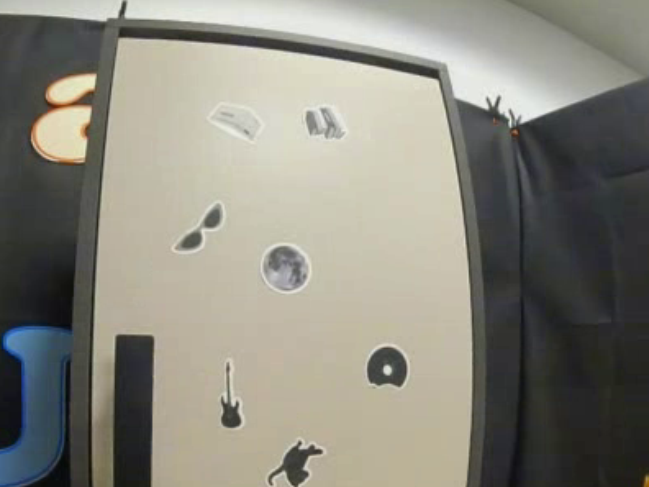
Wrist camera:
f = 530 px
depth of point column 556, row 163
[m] 1.43m.
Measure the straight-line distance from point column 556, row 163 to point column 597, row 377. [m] 0.68m.
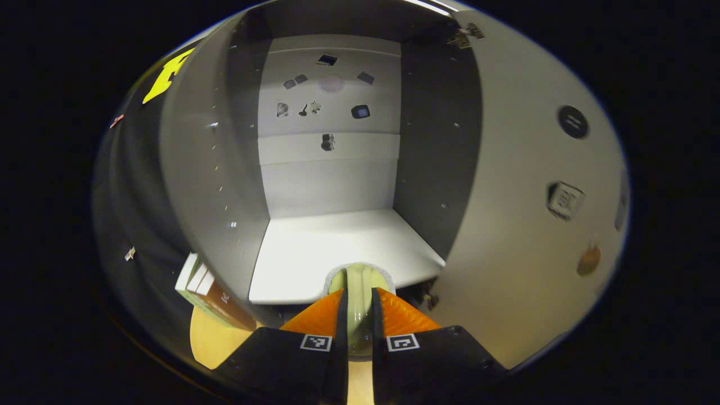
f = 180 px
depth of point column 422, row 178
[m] 0.37m.
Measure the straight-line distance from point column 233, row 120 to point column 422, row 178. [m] 0.39m.
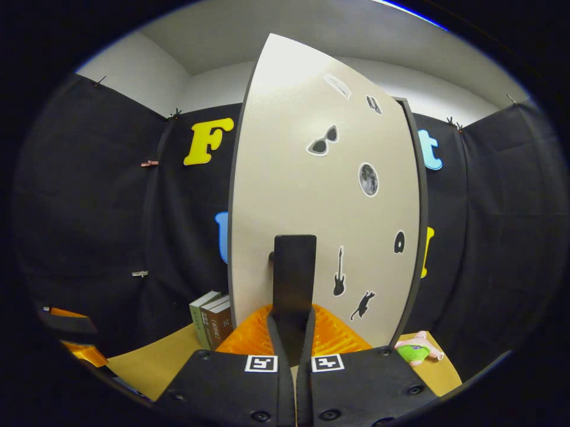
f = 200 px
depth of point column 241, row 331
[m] 0.09m.
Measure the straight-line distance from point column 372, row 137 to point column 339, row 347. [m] 0.28m.
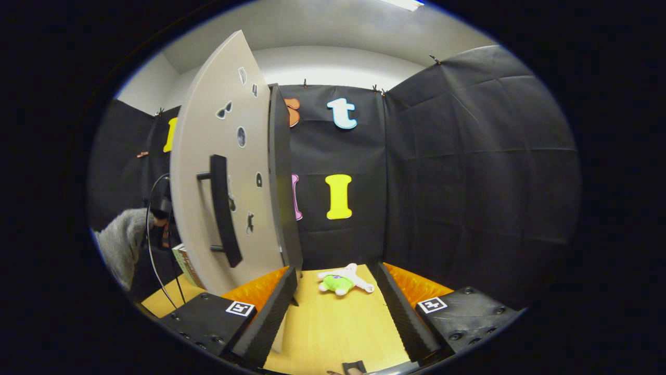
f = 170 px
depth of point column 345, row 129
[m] 0.98m.
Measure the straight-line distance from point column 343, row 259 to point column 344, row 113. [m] 1.08m.
